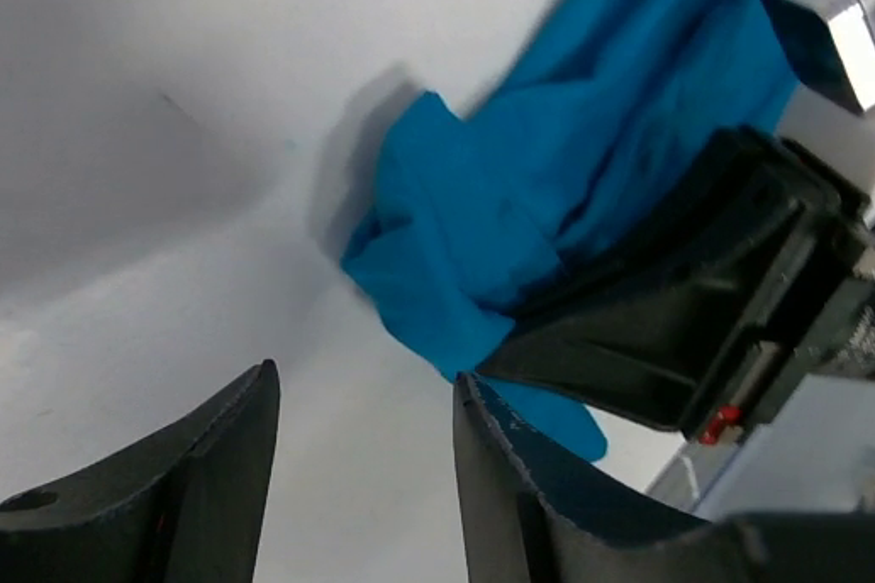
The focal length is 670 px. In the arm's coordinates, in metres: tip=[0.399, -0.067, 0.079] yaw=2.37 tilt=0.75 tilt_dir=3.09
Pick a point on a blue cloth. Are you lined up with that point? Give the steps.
Blue cloth: pixel (658, 55)
Where the gripper would land if it went straight down: (241, 287)
Gap right in the picture ≈ 0.174 m
Gap up in the picture ≈ 0.063 m
Picture right, in the arm's axes = (cos(yaw), sin(yaw)) = (cos(2.37), sin(2.37)) = (-0.717, 0.697)
Picture up, in the arm's axes = (-sin(yaw), cos(yaw)) = (-0.697, -0.717)
Move = gap right * picture right + gap up * picture up = 0.174 * (-0.717, 0.697) + 0.063 * (-0.697, -0.717) = (-0.169, 0.076) m
Goal = tip + move = (0.399, -0.067) + (-0.169, 0.076) = (0.230, 0.009) m
Length of the move = sqrt((-0.169)^2 + 0.076^2) = 0.185 m
Lined up (within 0.02 m)? 0.185 >= 0.02, so no
